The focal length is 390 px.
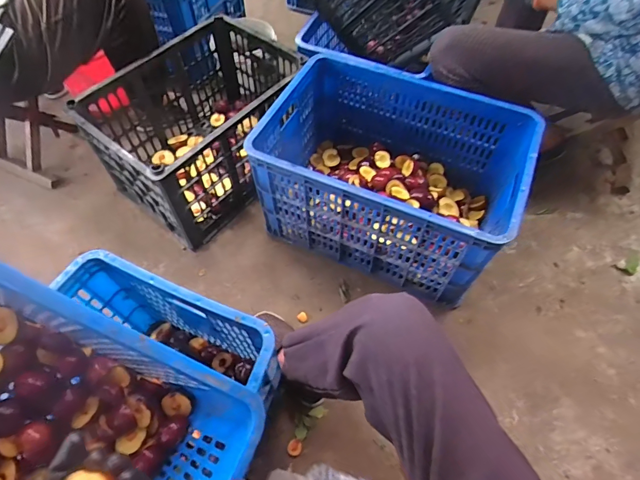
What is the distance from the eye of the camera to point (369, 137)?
108.0 cm

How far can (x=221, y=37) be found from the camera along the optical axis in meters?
1.118

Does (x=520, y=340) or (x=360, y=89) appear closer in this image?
(x=520, y=340)

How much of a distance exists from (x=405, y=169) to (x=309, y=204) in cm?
30.7

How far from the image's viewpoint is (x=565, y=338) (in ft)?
2.908

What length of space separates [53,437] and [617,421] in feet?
3.279

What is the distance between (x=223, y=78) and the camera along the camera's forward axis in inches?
47.14

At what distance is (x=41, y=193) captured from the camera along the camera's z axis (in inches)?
44.14

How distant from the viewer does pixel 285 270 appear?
3.284ft

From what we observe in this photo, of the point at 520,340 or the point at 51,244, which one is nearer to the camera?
the point at 520,340

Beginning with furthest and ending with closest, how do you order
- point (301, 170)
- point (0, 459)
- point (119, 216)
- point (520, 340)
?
point (119, 216)
point (520, 340)
point (301, 170)
point (0, 459)

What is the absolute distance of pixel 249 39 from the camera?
3.511 feet

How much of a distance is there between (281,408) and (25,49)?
0.954 meters

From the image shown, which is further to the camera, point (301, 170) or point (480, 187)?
point (480, 187)

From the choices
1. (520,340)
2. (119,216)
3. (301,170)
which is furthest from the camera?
(119,216)

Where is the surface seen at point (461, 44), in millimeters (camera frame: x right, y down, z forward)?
(312, -431, 866)

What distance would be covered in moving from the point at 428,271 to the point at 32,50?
0.997 metres

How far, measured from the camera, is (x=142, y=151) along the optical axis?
110.1cm

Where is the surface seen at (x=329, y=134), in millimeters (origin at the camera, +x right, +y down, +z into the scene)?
(27, -311, 1160)

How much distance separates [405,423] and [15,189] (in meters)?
1.249

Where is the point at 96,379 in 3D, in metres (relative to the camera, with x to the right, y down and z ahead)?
(-0.332, 0.207, 0.582)

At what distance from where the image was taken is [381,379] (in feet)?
1.475

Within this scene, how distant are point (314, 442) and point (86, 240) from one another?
0.763 meters
